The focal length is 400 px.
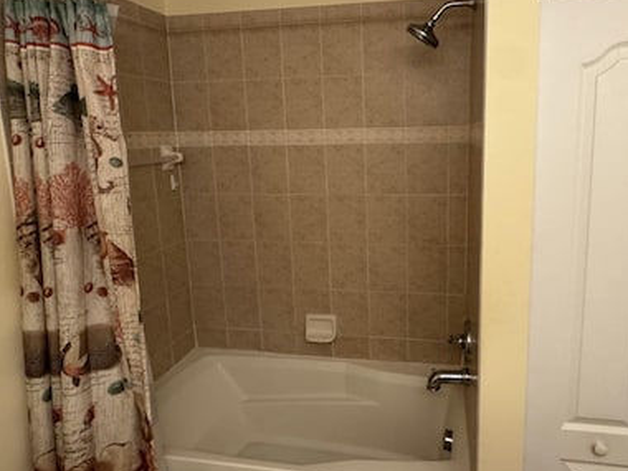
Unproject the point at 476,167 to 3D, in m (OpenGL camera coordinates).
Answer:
(0.55, 0.23, -1.23)

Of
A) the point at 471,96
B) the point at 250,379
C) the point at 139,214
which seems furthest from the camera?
the point at 250,379

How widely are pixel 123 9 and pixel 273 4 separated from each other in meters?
0.65

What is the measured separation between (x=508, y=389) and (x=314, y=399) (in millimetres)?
1379

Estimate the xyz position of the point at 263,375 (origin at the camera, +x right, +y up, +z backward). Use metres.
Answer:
(-0.23, -0.75, -2.36)

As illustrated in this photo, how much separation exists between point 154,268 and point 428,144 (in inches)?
58.0

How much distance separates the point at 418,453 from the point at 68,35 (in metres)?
2.17

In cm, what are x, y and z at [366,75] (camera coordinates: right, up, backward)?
(27, 79, -186)

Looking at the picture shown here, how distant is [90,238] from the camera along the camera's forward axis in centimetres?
148

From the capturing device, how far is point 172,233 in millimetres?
2262

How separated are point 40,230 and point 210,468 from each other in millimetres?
1021

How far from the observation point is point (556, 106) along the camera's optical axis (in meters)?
0.88

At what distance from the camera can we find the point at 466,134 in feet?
5.79

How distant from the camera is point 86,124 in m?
1.34

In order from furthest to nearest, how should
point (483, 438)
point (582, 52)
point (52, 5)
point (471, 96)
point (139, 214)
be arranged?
point (139, 214), point (471, 96), point (52, 5), point (483, 438), point (582, 52)

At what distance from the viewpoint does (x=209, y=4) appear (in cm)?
203

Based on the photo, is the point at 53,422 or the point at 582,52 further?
the point at 53,422

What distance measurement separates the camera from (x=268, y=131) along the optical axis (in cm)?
209

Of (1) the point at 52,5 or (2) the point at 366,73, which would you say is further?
(2) the point at 366,73

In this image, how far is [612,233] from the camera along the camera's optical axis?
0.91m

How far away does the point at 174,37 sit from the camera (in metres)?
2.13

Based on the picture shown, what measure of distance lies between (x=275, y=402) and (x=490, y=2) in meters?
2.15

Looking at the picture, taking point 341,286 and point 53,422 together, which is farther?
point 341,286
